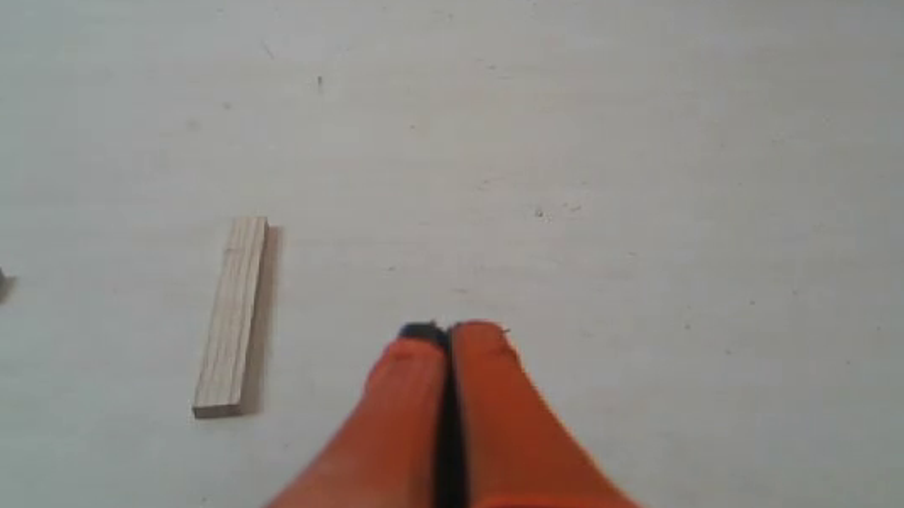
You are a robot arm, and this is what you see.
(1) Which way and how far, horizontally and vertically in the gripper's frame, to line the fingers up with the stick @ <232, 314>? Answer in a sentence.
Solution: It's 9.1 cm left and 11.2 cm down in the gripper's frame.
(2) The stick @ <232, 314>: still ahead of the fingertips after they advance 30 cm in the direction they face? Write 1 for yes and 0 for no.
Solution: 0
